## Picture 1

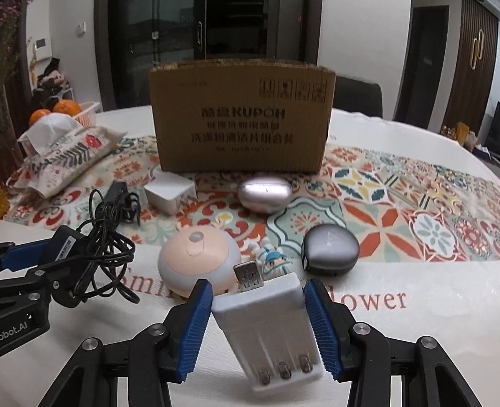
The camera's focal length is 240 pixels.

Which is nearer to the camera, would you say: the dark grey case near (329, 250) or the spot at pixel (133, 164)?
The dark grey case near (329, 250)

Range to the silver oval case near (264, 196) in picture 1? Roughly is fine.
25 cm

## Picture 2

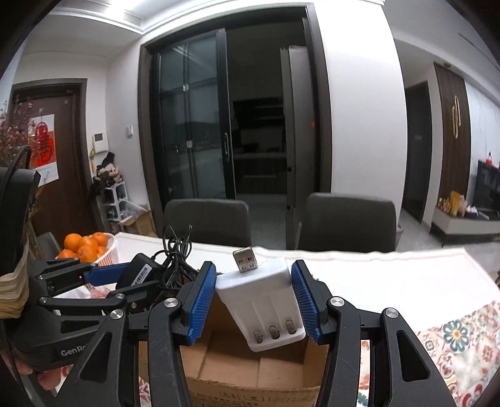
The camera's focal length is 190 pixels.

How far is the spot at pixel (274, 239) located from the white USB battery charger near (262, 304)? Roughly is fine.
190 cm

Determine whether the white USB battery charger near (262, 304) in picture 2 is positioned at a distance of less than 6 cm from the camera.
No

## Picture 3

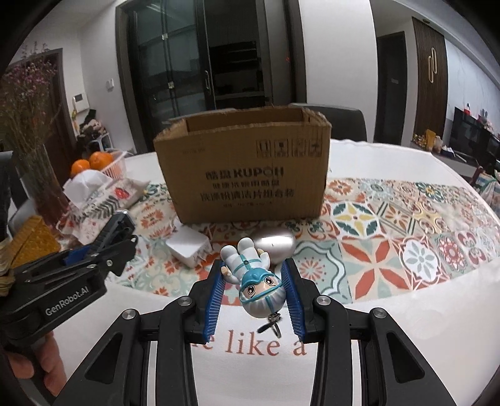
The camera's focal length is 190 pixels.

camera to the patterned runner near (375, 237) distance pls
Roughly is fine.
25 cm

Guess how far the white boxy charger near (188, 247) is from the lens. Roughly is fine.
24 cm

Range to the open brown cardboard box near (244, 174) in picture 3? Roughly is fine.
24 cm

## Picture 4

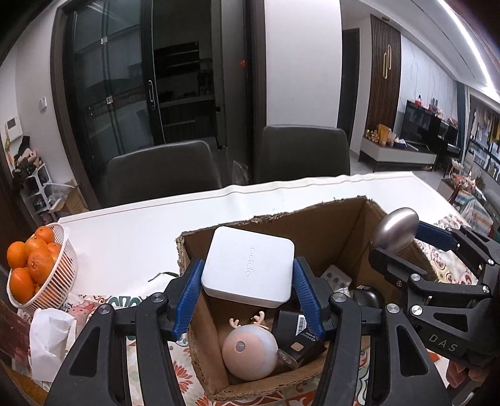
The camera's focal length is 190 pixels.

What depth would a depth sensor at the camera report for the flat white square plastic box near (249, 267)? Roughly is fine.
11 cm

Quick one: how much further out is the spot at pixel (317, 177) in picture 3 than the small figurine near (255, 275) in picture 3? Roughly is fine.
14 cm

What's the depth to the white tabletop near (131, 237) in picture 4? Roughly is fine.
37 cm

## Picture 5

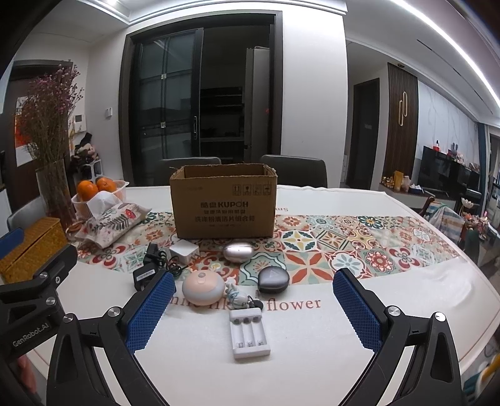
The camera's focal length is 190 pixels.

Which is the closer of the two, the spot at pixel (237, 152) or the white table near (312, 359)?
The white table near (312, 359)

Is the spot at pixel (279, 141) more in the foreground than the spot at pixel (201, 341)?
No

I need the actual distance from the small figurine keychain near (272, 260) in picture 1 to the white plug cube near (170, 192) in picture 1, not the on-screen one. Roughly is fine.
14 cm

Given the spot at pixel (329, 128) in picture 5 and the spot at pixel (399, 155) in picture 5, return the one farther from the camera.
The spot at pixel (399, 155) in picture 5

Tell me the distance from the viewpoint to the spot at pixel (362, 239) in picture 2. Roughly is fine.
62 cm

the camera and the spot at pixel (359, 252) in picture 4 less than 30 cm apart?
Yes

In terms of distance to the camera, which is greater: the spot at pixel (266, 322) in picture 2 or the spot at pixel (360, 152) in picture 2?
The spot at pixel (360, 152) in picture 2

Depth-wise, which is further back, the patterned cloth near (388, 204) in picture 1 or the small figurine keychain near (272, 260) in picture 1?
The patterned cloth

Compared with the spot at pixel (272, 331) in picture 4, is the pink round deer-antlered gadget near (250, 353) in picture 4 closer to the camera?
Yes

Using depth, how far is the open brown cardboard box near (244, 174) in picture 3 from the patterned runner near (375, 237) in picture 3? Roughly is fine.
21 cm

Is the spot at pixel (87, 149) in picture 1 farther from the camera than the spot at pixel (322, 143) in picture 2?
No

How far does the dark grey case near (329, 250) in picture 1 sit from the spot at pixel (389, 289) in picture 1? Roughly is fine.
7 cm

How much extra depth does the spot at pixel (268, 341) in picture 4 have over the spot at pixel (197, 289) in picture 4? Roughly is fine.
7 cm

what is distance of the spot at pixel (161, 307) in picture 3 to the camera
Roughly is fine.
19 cm

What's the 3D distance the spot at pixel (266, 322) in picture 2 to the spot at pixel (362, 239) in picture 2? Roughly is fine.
63 cm

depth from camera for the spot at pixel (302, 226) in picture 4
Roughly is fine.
21 cm

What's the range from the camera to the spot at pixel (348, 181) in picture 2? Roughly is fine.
118 cm

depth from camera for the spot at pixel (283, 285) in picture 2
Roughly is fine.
11 cm

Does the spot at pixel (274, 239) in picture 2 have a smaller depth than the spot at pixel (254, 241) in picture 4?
No

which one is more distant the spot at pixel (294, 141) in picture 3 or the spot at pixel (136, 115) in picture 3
The spot at pixel (136, 115) in picture 3

